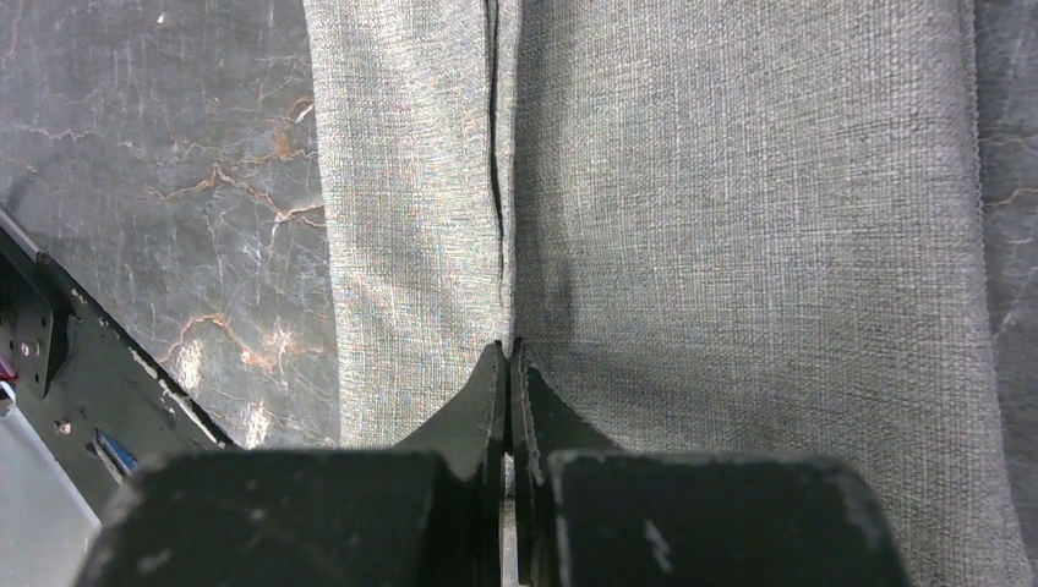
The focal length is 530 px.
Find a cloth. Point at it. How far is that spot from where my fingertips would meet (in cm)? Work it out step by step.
Where the fingertips would meet: pixel (510, 355), depth: about 15.0 cm
Cloth: pixel (741, 300), depth: about 12.1 cm
Ahead = object depth - fingertip depth = 12.1 - 15.0 = -2.9 cm
Right of the fingertips: about 5.3 cm
Down from the fingertips: about -1.6 cm
Total distance = sqrt(ahead^2 + right^2 + down^2) = sqrt((-2.9)^2 + 5.3^2 + (-1.6)^2) = 6.2 cm
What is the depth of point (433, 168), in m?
0.155
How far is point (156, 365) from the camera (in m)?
0.272
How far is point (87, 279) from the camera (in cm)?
30.3
